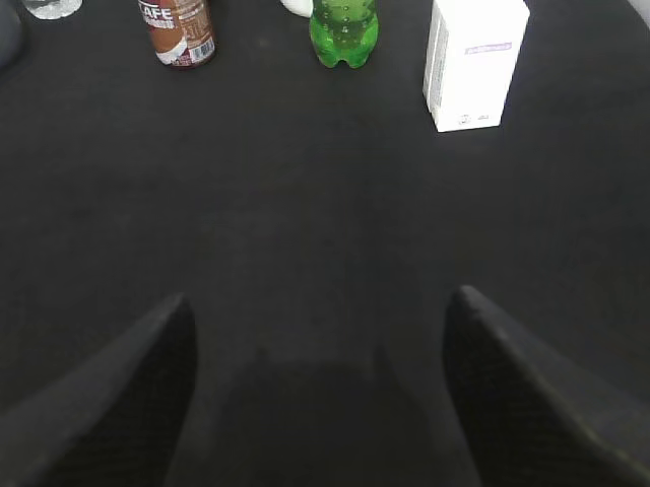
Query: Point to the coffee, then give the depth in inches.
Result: (178, 30), 16.2 in
